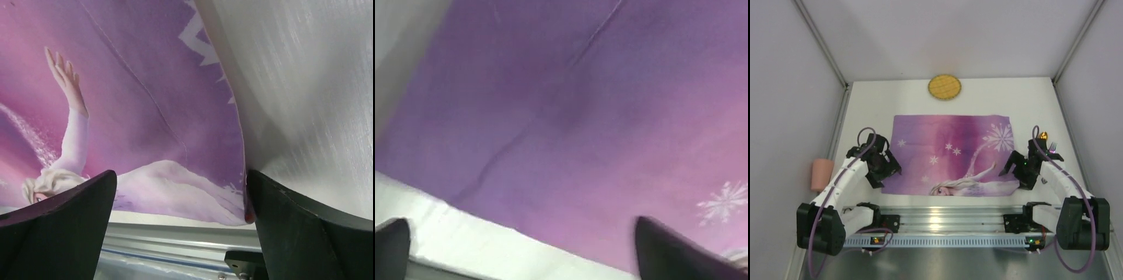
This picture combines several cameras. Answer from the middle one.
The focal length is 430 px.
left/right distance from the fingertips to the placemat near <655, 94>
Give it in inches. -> 2.2 inches right, approximately.
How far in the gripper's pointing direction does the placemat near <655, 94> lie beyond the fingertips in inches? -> Something like 2.3 inches.
